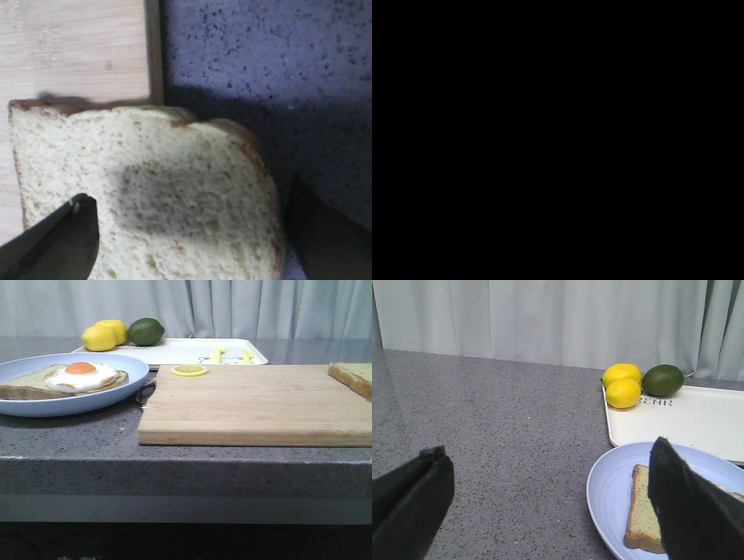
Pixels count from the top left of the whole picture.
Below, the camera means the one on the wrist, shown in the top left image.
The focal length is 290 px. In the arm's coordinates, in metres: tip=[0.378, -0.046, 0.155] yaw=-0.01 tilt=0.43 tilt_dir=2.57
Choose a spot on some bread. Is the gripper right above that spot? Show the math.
Bread: pixel (146, 193)
Going straight down, the gripper lands at: (203, 198)
Error right in the image ~ -0.030 m
Error up in the image ~ -0.001 m
Image right, in the arm's axes = (cos(yaw), sin(yaw)) = (cos(-0.01), sin(-0.01)) = (1.000, -0.010)
Image up, in the arm's axes = (-sin(yaw), cos(yaw)) = (0.010, 1.000)
Move = error right * image right + error up * image up = -0.030 * (1.000, -0.010) + (-0.001) * (0.010, 1.000) = (-0.030, -0.001) m
New position = tip + move = (0.378, -0.046) + (-0.030, -0.001) = (0.348, -0.047) m
Length of the move = sqrt((-0.030)**2 + (-0.001)**2) = 0.030 m
Lined up (within 0.02 m)? 0.030 >= 0.02, so no
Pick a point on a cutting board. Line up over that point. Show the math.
Cutting board: pixel (70, 52)
Going straight down, the gripper lands at: (203, 198)
Error right in the image ~ -0.080 m
Error up in the image ~ 0.071 m
Image right, in the arm's axes = (cos(yaw), sin(yaw)) = (cos(-0.01), sin(-0.01)) = (1.000, -0.010)
Image up, in the arm's axes = (-sin(yaw), cos(yaw)) = (0.010, 1.000)
Move = error right * image right + error up * image up = -0.080 * (1.000, -0.010) + 0.071 * (0.010, 1.000) = (-0.079, 0.072) m
New position = tip + move = (0.378, -0.046) + (-0.079, 0.072) = (0.299, 0.026) m
Length of the move = sqrt((-0.079)**2 + 0.072**2) = 0.107 m
Already lined up (within 0.02 m)? 0.107 >= 0.02, so no
